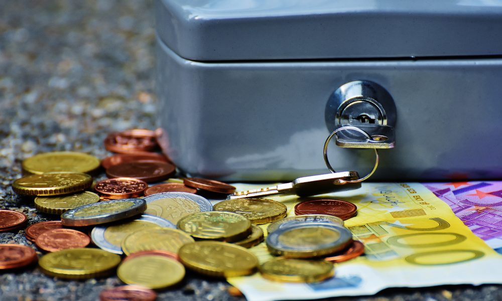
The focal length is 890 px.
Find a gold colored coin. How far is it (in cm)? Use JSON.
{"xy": [79, 263], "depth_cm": 24.5}
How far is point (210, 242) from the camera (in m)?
0.249
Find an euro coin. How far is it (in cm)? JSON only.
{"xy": [308, 241], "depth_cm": 24.8}
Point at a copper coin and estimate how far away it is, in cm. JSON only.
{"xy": [131, 158], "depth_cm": 33.0}
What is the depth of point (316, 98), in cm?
28.7
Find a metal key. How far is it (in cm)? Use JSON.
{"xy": [305, 186], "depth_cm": 28.3}
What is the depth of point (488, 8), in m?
0.277
